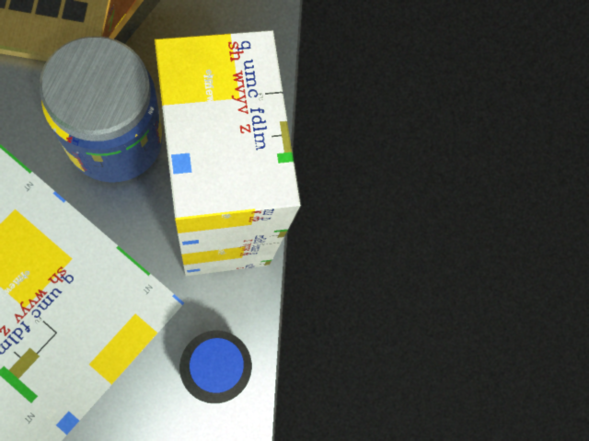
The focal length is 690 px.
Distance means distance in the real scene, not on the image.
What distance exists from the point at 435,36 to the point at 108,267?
927 millimetres

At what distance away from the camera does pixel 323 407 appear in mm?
1064

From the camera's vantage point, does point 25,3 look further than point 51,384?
Yes

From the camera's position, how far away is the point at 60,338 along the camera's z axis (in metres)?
0.465

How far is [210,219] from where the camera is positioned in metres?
0.331

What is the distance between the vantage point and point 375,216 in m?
1.147

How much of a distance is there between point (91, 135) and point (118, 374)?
0.165 metres

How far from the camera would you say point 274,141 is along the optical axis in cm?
33.7

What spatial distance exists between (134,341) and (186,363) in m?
0.082

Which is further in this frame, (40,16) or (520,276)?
(520,276)

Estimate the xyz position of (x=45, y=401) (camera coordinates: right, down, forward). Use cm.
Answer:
(-16.4, 11.9, 45.5)

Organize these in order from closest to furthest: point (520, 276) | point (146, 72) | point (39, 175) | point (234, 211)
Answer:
point (234, 211) < point (146, 72) < point (39, 175) < point (520, 276)

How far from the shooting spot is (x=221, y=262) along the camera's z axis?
452 mm

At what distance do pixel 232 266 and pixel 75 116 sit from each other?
146 millimetres

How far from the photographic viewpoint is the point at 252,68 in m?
0.344

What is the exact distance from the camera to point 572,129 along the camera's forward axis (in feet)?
4.040

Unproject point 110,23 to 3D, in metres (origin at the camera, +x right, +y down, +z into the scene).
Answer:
(-0.128, -0.138, 0.481)

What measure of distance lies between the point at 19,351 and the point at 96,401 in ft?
0.201

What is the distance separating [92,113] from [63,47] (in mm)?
46

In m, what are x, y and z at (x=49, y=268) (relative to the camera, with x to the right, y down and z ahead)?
(-0.169, 0.033, 0.475)

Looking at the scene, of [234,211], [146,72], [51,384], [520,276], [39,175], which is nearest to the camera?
[234,211]

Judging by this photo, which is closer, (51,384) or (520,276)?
(51,384)

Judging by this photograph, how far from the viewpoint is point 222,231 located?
0.361 m
